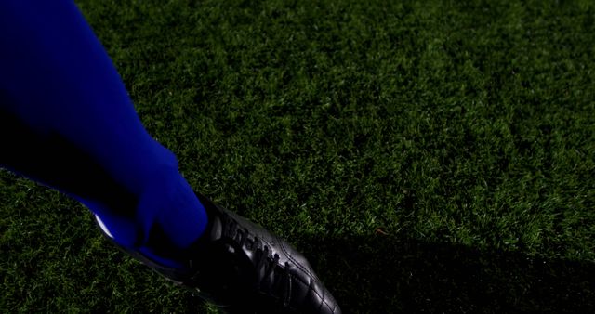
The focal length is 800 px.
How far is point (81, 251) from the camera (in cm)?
92.2
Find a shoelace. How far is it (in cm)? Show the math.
Location: (261, 261)
Opposite edges: (226, 215), (289, 298)
Size in the image = √((289 − 226)² + (298 − 215)²) = 104 px
Real size ≈ 10.5 cm
Depth = focal length × real size ÷ size in the image = 800 × 10.5 ÷ 104 = 80.8 cm
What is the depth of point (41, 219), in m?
0.95
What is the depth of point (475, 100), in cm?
111.1
